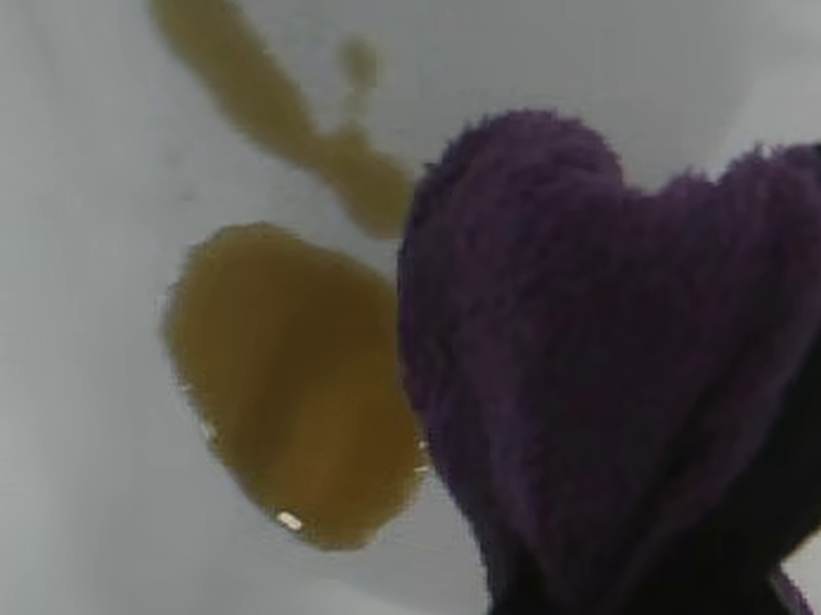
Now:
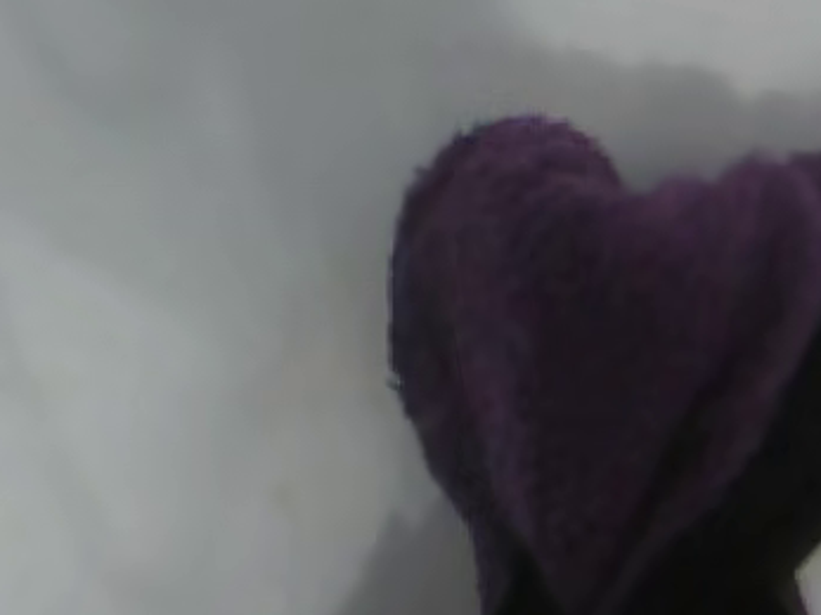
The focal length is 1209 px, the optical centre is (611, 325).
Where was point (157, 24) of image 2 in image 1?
out of view
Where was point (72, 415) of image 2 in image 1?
out of view
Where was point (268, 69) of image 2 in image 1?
out of view
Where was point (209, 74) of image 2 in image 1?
out of view
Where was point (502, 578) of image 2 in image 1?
on the gripper
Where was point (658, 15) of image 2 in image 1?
out of view
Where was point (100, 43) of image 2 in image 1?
out of view
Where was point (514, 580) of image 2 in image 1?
on the gripper
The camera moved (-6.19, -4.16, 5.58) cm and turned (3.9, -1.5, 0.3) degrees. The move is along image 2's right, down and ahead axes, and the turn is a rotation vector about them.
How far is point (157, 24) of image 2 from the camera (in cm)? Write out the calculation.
In image 1: out of view, so can't triangulate
Depth by eye ≈ 14.2 cm
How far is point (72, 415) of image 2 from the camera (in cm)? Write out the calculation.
In image 1: out of view, so can't triangulate
Depth by eye ≈ 15.6 cm
